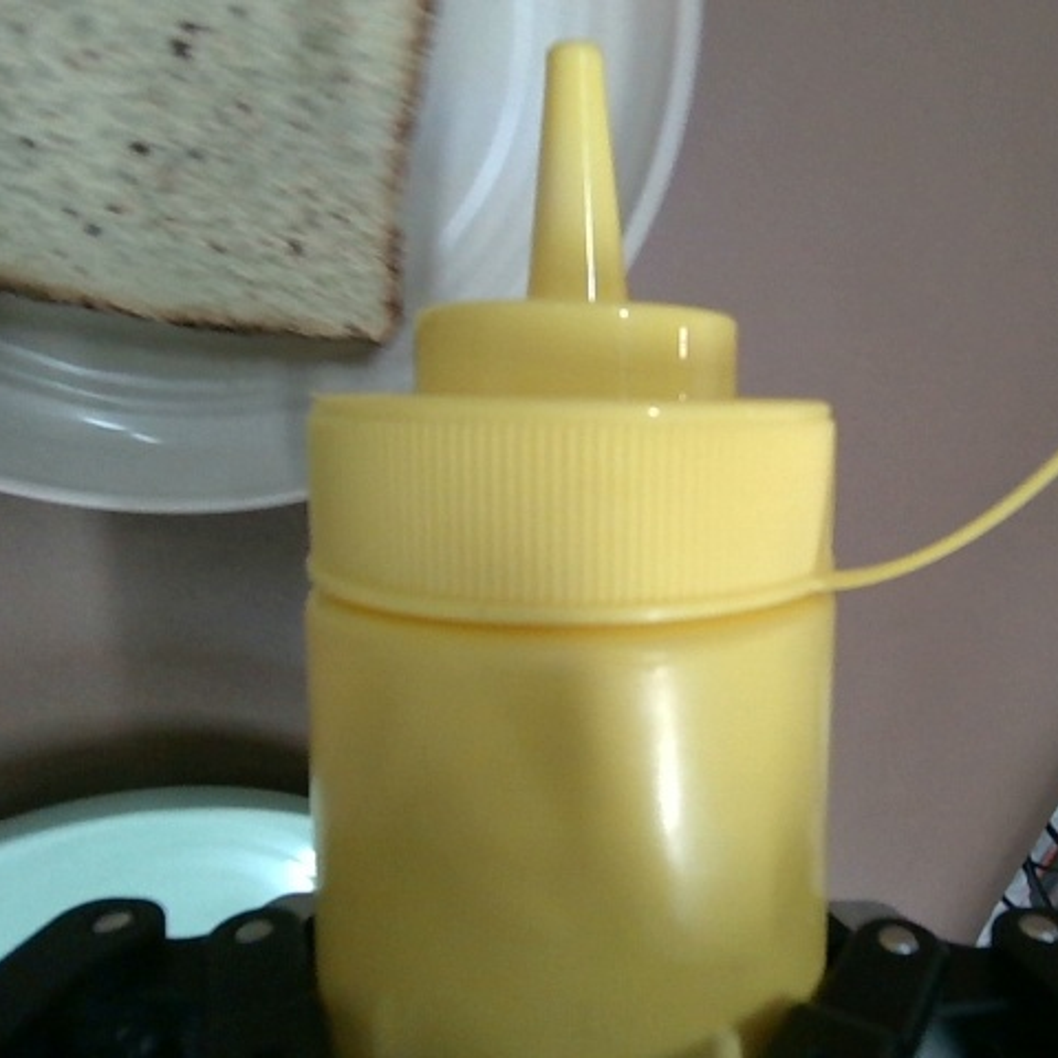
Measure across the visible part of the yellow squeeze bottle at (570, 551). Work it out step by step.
Actual span ≈ 5.1 cm
Edges: (311, 551), (827, 551)
Span in the image = 827 − 311 = 516 px
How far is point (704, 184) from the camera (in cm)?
23.1
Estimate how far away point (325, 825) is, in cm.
8.3
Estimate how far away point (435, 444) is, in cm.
7.0
